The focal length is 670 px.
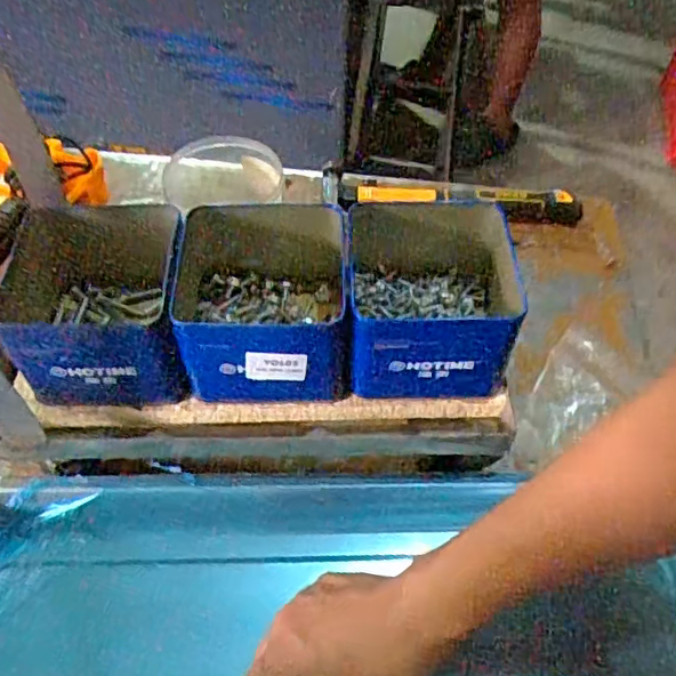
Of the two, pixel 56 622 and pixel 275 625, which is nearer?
pixel 275 625

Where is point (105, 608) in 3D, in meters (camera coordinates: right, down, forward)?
(-0.166, 0.193, 0.478)

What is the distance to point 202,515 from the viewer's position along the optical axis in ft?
1.606

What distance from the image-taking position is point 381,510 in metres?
0.498

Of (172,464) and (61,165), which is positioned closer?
(172,464)

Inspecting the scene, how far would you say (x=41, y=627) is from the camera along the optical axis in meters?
0.463

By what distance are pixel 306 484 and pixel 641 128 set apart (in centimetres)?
176.6

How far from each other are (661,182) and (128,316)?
186.2 cm

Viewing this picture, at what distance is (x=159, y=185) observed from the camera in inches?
29.78

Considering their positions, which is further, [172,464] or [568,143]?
[568,143]

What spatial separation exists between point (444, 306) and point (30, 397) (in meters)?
0.310

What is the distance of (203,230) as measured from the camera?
50.2 centimetres

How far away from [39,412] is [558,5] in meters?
2.407

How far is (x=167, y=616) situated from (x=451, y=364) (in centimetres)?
27.4

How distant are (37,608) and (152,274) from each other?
0.251 metres

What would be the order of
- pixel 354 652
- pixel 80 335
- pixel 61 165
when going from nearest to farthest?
pixel 354 652
pixel 80 335
pixel 61 165

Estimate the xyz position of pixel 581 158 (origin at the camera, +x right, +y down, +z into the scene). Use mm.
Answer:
(693, -511, 1904)

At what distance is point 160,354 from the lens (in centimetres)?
46.0

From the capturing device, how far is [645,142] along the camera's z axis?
6.164ft

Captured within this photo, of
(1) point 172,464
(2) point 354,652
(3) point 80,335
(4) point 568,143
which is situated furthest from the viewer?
(4) point 568,143

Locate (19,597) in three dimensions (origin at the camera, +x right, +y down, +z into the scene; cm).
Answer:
(-22.0, 18.0, 46.4)

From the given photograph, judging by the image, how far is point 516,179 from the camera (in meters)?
1.936

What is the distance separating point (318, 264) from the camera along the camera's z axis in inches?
20.53
